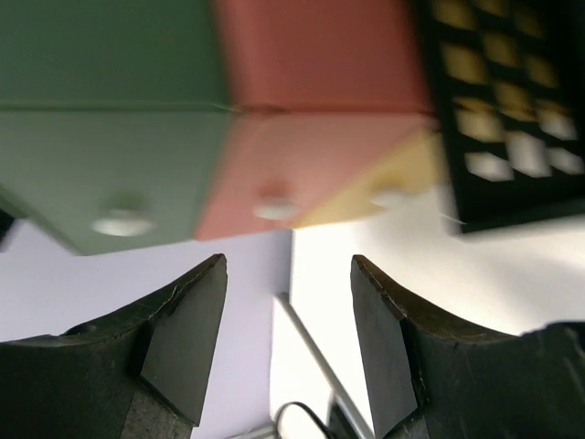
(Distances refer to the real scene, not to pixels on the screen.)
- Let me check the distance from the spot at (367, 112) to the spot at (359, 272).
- About 0.052 m.
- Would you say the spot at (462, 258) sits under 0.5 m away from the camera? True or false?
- true
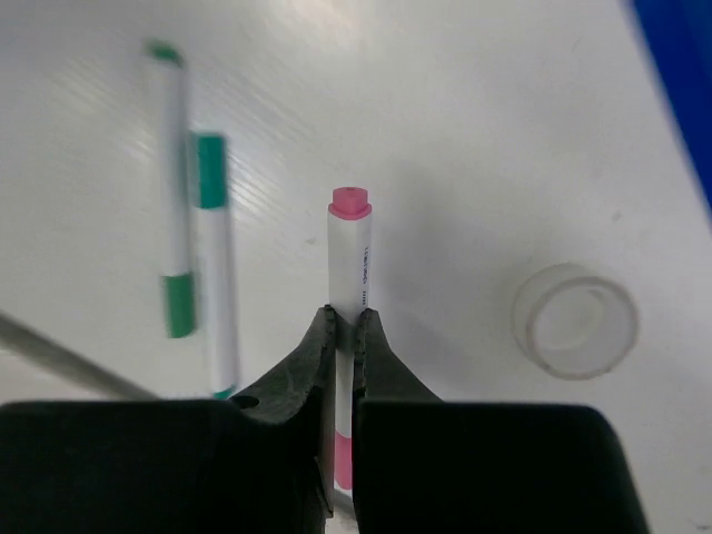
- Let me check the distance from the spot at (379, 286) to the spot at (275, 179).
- About 0.063 m.
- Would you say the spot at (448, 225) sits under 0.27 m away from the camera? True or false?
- true
